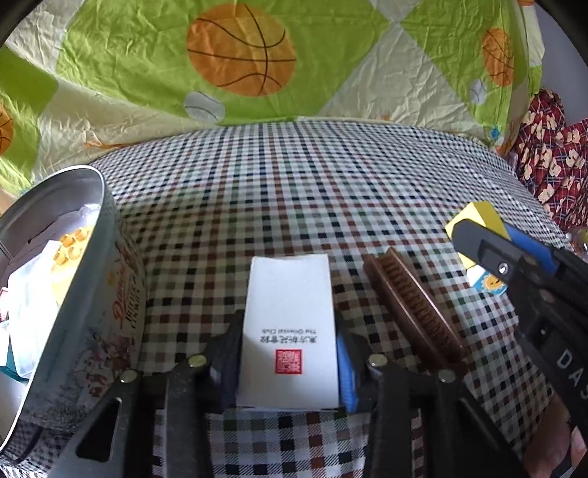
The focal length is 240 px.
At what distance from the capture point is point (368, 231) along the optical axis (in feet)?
0.610

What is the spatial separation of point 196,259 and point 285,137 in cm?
22.7

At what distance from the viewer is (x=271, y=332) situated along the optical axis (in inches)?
3.73

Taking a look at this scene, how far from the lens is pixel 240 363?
8.5 centimetres

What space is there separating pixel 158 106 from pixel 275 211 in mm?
286

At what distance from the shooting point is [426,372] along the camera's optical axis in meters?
0.104

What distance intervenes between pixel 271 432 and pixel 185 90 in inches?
15.83

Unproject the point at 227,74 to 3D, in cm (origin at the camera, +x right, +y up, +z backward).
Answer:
(-9.3, 24.0, -27.4)

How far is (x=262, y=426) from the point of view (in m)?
0.087

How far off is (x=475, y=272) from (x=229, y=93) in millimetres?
378

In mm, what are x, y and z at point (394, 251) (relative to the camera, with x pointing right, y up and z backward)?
(70, -8, -154)

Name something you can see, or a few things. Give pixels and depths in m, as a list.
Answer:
- round cookie tin (85, 301): 0.068 m
- brown comb (414, 313): 0.121 m
- white box (290, 328): 0.095 m
- checked cloth (294, 193): 0.218 m
- yellow block (484, 216): 0.093 m

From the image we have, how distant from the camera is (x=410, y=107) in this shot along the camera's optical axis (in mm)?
363

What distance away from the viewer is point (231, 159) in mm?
265

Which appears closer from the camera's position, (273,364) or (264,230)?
(273,364)

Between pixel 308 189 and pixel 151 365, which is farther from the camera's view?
pixel 308 189

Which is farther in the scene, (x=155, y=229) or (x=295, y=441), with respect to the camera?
(x=155, y=229)

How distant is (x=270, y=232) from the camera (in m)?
0.180
